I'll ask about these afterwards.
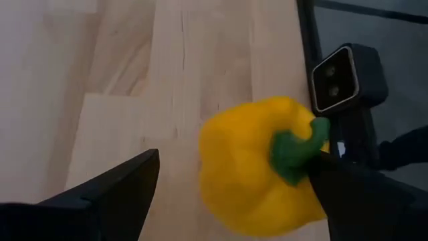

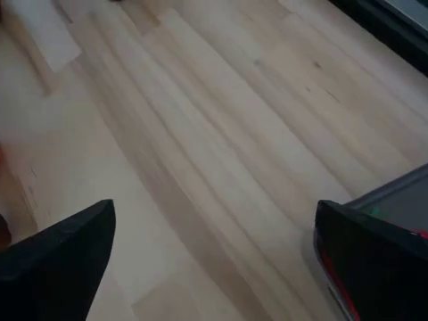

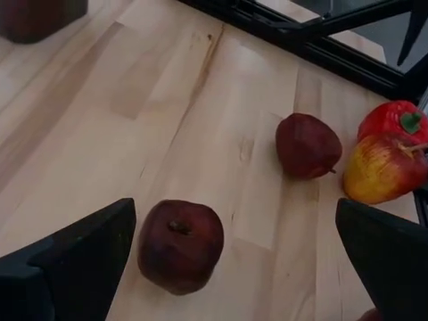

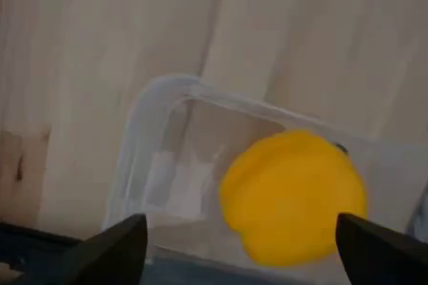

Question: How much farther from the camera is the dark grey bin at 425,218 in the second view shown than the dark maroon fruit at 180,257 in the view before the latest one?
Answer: 0.044 m

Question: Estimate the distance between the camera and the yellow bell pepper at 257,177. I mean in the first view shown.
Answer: 0.097 m

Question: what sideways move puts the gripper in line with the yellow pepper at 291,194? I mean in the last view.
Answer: Right 0.031 m

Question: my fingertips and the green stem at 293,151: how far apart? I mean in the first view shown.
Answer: 0.028 m

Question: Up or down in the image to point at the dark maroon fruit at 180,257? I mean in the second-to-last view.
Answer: Down

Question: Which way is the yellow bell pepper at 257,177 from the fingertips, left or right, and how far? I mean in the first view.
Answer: Right 0.009 m

